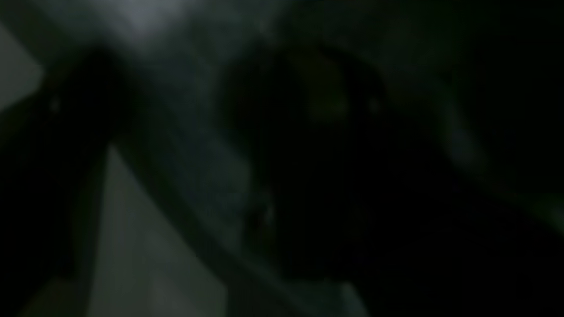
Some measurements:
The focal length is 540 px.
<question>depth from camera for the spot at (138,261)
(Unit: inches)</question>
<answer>4.4 in</answer>
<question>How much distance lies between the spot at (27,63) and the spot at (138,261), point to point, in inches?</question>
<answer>1.8 in</answer>
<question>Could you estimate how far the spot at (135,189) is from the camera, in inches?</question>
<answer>4.4 in</answer>
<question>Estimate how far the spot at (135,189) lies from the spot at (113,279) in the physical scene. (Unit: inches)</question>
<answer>0.7 in</answer>
